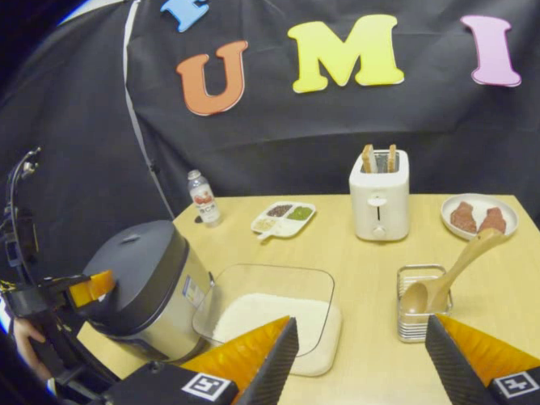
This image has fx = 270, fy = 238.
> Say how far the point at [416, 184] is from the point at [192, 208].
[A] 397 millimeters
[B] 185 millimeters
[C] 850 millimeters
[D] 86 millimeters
C
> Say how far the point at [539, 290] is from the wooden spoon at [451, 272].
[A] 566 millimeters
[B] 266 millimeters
B
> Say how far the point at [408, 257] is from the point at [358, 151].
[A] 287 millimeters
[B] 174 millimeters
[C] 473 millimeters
C
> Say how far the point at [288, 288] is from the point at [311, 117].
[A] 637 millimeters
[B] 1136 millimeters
A
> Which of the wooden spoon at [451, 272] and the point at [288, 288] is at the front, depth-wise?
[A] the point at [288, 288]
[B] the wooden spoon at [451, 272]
B
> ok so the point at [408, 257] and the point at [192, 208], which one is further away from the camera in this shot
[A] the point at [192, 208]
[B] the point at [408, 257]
A
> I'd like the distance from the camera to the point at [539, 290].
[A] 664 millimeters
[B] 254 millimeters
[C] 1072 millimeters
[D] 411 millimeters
B
